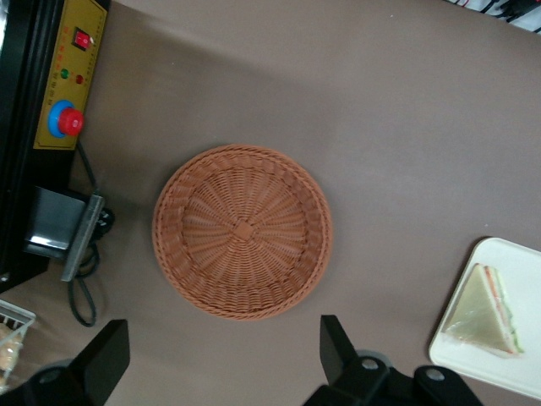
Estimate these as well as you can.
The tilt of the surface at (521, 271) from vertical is 90°.
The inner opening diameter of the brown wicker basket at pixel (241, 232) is 272 millimetres.
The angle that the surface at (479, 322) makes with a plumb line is 3°.
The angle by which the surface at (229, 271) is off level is 2°.
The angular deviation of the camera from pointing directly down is 9°.
